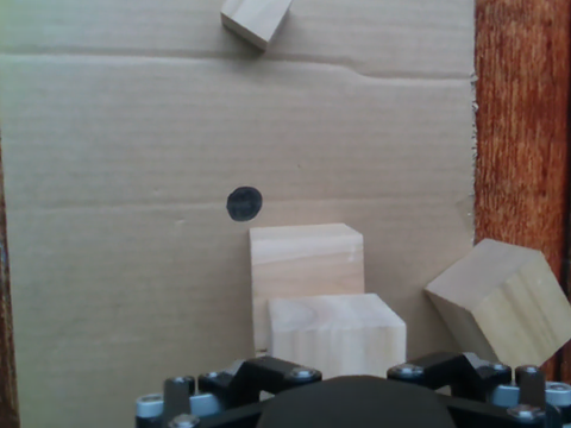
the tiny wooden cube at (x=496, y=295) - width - 77mm
